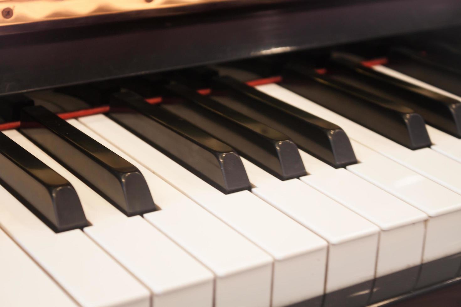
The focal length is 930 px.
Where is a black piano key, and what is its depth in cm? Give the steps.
Position in the image: (359, 106)
Edge pixels: (284, 72), (429, 140)
Apparent span = √((429 − 284)² + (140 − 72)²) = 160 px
True span ≈ 7.0 cm
Distance from the camera = focal length × true span / apparent span = 930 × 7.0 / 160 = 40.7 cm
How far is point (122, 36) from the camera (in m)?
0.380
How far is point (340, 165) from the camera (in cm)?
36.1
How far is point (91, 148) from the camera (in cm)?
33.9
